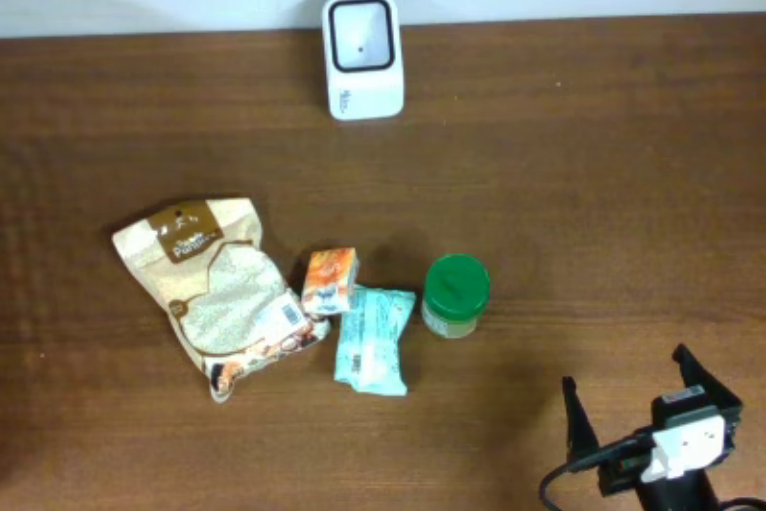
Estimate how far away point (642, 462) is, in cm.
69.6
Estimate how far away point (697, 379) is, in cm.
73.2
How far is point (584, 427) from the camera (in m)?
0.718
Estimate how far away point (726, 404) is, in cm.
70.5
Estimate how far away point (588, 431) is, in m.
0.715
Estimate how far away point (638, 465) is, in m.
0.695
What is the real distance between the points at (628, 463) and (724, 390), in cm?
10.3
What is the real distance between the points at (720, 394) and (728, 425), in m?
0.032
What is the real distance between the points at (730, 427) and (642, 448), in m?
0.093
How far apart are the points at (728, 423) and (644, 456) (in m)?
0.084
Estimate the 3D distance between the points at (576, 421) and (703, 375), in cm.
11.4
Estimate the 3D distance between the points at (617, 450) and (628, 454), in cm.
0.9
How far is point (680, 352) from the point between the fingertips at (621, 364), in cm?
5.0
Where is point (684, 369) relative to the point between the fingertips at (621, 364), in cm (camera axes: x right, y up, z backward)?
5.4, -0.5, 0.5
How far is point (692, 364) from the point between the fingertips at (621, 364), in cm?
5.8
